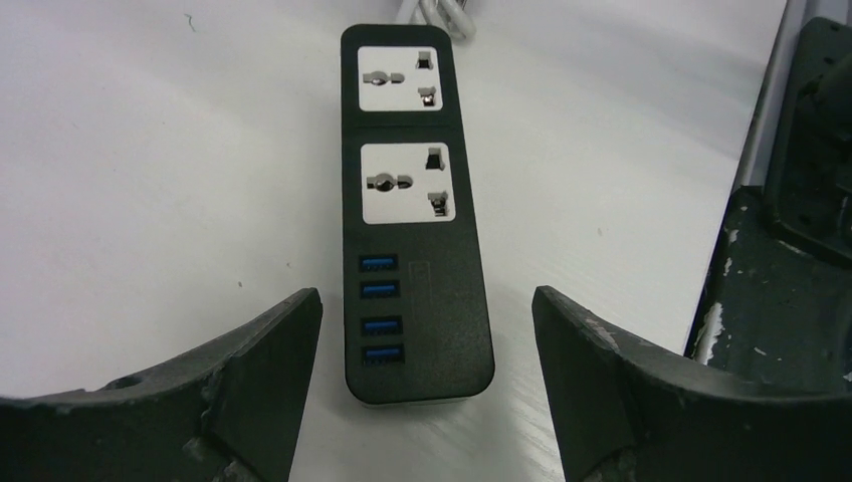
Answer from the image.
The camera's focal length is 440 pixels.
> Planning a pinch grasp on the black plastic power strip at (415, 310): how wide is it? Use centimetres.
My estimate is 4.7 cm.
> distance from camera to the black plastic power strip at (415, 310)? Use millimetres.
Estimated at 144 mm.
